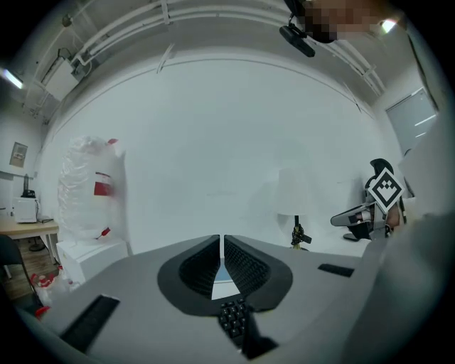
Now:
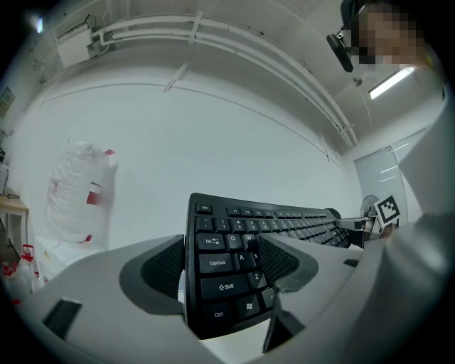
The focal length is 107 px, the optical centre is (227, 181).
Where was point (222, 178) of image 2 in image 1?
[242, 134]
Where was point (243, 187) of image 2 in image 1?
[271, 141]
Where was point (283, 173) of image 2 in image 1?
[315, 121]
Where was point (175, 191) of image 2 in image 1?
[188, 161]
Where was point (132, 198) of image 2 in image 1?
[144, 182]
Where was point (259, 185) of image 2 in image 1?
[290, 137]
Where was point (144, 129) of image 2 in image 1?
[144, 111]
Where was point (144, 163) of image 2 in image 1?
[150, 142]
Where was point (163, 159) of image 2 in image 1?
[169, 131]
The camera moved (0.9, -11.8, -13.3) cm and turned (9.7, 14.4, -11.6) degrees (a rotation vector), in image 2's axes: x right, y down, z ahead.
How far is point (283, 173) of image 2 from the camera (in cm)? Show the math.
Same point in image 1: (315, 121)
Lens distortion: too large to triangulate
Estimated depth ≈ 90.7 cm
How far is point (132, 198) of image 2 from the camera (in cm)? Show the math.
Same point in image 1: (144, 182)
Lens distortion: too large to triangulate
Estimated depth ≈ 47.0 cm
